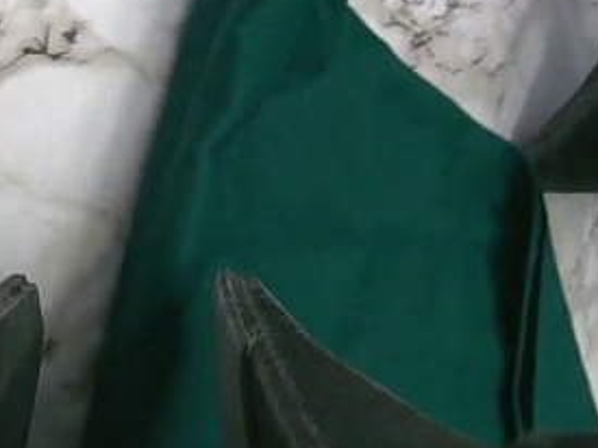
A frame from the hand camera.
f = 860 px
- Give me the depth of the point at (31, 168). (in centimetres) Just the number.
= 15.2
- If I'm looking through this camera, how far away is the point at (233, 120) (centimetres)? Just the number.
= 18.6
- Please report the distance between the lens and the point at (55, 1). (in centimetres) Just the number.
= 16.0
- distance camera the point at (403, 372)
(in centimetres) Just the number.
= 24.2
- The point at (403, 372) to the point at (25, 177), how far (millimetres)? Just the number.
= 129
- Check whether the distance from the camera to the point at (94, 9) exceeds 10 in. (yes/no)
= no
